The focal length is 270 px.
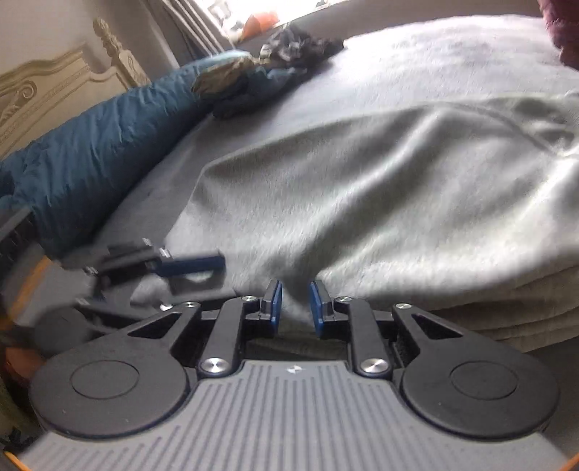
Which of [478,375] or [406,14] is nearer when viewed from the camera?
[478,375]

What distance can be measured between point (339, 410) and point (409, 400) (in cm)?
1.6

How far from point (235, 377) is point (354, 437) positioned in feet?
0.105

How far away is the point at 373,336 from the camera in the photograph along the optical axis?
7.6 centimetres

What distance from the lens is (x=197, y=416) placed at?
4.4 centimetres

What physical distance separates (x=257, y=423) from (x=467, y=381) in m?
0.050

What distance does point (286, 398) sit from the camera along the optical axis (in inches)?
2.02

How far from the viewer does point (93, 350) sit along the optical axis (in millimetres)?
56

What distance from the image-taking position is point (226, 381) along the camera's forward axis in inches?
2.21

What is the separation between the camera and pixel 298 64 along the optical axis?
0.616 metres

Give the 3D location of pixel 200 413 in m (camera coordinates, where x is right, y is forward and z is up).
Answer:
(-0.020, 0.045, -0.038)

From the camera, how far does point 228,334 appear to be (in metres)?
0.075

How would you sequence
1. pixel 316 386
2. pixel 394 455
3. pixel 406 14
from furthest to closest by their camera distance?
pixel 406 14
pixel 316 386
pixel 394 455

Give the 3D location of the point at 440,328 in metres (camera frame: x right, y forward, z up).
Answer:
(0.049, 0.078, -0.032)

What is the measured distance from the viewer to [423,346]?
6.6cm

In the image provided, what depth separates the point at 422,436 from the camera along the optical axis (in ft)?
0.124

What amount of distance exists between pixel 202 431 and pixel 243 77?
2.241 feet

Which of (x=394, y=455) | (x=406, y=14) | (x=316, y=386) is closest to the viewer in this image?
(x=394, y=455)

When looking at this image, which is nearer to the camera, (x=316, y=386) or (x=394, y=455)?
(x=394, y=455)

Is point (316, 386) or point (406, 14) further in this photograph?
point (406, 14)

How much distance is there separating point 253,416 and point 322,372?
2.2 centimetres

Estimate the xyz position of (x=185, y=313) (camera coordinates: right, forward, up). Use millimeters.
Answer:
(-38, 83, -27)

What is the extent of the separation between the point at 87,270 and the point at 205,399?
0.591ft
